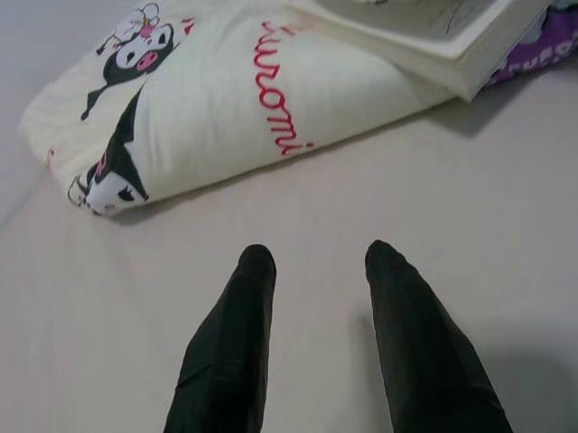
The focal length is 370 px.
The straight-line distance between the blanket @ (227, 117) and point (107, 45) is 47.7 centimeters.
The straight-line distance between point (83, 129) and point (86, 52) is 25.6 centimeters.
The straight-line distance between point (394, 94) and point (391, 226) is 9.6 centimeters.
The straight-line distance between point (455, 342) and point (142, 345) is 30.8 centimeters.
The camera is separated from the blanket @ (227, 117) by 30.6 centimeters.
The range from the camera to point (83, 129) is 53.8 centimeters.
